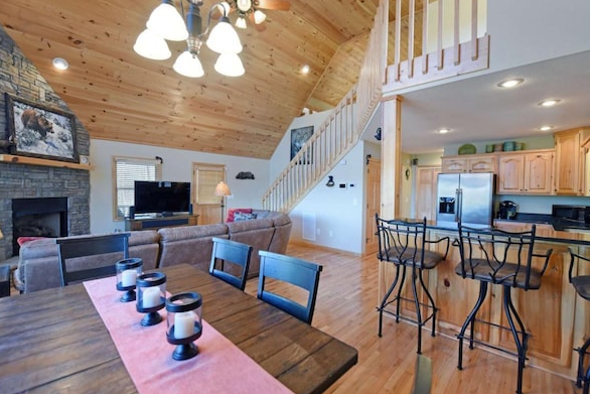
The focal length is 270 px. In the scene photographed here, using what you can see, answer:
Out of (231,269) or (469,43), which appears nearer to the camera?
(469,43)

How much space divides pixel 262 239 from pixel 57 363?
9.92 ft

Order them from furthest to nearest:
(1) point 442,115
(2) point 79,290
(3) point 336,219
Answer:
(3) point 336,219
(1) point 442,115
(2) point 79,290

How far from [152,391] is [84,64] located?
5.12 metres

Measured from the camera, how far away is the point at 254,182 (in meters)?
7.93

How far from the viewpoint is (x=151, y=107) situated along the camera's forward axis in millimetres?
5211

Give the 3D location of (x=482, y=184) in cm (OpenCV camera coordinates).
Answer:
(343, -22, 487)

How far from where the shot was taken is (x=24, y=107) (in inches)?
153

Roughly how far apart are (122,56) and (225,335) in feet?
16.1

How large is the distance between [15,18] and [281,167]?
5.67 meters

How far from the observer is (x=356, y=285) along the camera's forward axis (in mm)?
3782

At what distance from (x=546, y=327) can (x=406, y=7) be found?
5.11m

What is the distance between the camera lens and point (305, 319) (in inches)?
51.1

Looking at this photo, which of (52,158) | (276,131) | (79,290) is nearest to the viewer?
(79,290)

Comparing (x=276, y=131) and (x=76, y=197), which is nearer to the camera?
(x=76, y=197)

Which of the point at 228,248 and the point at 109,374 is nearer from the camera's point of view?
the point at 109,374

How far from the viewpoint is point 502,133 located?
449 centimetres

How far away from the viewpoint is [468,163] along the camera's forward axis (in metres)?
5.22

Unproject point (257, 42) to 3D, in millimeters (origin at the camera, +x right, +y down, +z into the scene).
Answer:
(-706, -2892, 5096)

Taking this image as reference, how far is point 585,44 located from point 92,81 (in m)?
5.94

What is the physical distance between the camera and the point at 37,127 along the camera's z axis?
4.07 meters

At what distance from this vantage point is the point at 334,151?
233 inches

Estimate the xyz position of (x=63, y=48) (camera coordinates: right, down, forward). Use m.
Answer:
(-3.34, -2.14, 3.94)
